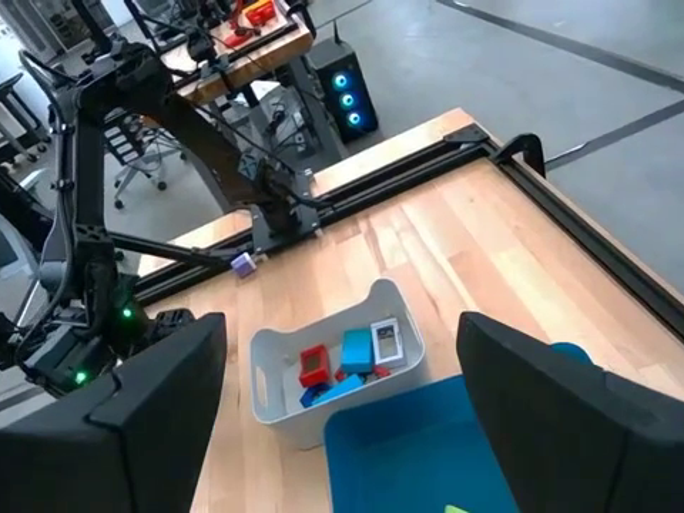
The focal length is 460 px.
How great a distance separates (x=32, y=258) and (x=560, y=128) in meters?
2.51

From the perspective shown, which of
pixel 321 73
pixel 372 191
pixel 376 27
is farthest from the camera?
pixel 376 27

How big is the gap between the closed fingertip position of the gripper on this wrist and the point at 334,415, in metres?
0.38

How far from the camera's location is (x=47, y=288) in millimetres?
469

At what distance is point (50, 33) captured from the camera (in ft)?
15.72

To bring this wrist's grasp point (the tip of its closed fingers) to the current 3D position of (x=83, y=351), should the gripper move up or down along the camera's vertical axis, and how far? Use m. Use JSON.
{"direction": "down", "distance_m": 0.078}

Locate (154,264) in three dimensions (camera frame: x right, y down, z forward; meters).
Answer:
(-0.381, 0.016, 0.913)

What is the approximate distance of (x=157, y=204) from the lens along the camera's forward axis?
3080 mm

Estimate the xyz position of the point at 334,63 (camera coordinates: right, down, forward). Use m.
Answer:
(-0.045, -1.021, 2.441)

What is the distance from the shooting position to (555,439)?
2.99 inches

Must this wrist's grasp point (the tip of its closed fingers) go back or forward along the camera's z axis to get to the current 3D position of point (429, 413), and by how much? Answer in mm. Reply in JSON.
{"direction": "forward", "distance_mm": 368}

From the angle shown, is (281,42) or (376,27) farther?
(376,27)

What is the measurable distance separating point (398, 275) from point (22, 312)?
289.8 cm

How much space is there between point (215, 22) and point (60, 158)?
2175mm

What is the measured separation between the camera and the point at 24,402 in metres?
2.10

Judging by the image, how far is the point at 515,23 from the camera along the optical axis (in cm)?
307.5

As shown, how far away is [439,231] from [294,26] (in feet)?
5.02

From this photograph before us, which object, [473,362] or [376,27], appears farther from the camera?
[376,27]

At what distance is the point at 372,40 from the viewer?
3.79 m

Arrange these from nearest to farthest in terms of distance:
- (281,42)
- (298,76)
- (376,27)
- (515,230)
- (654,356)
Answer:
(654,356) → (515,230) → (281,42) → (298,76) → (376,27)

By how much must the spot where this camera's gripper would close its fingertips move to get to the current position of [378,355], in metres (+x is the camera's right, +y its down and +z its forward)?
(0.040, 0.100, 0.446)

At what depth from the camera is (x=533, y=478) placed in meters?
0.08

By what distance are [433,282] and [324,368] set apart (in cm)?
19.1

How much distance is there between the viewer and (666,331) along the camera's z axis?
479 mm

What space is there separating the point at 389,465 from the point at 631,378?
245 millimetres

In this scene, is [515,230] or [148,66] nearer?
[148,66]

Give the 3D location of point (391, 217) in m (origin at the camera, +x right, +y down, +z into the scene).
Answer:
(0.078, -0.064, 0.765)
